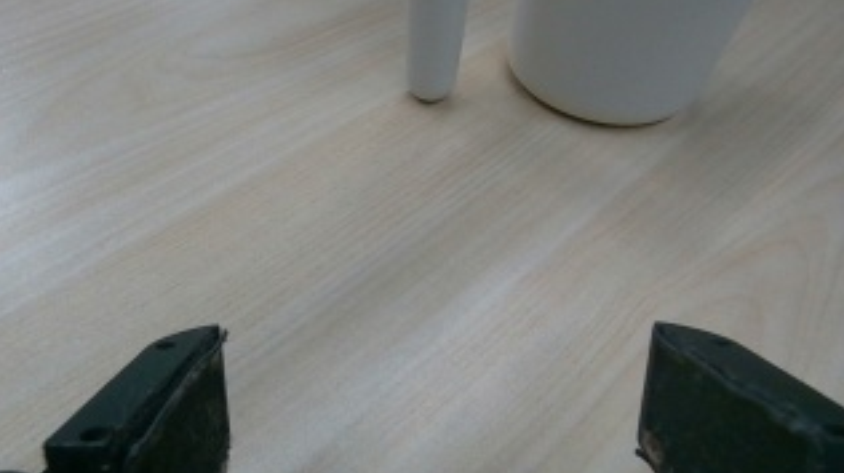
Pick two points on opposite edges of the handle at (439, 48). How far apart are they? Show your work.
Actual span ≈ 1.7 cm
Opposite edges: (409, 48), (460, 48)
Apparent span = 460 - 409 = 51 px
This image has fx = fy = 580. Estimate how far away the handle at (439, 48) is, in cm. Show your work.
Depth = focal length · actual span / apparent span = 580 · 1.7 / 51 = 19.3 cm
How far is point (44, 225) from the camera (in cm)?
16.4
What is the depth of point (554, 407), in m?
0.14
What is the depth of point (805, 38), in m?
0.24
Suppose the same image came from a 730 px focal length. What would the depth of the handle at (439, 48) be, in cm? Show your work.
Depth = focal length · actual span / apparent span = 730 · 1.7 / 51 = 24.3 cm
